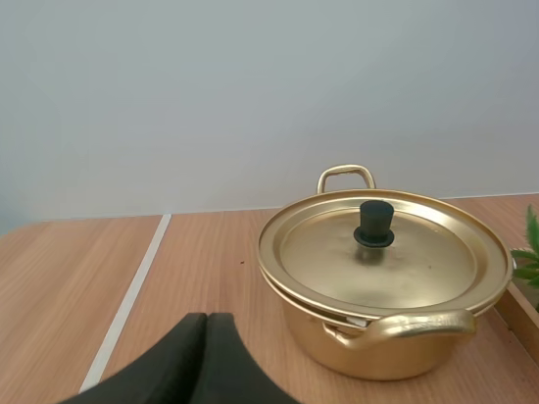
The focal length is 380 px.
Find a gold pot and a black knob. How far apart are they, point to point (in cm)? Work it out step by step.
Gold pot: pixel (383, 280), depth ≈ 23.9 cm
Black knob: pixel (374, 233), depth ≈ 26.3 cm
Offset in the image plane ≈ 3.0 cm
Depth offset = 26.3 − 23.9 = 2.4 cm
Straight-line distance = √(offset in the image plane² + depth offset²) = √(3.0² + 2.4²) = 3.8 cm
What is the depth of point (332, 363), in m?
0.258
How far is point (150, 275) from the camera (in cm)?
39.2
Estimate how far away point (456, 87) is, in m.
0.403
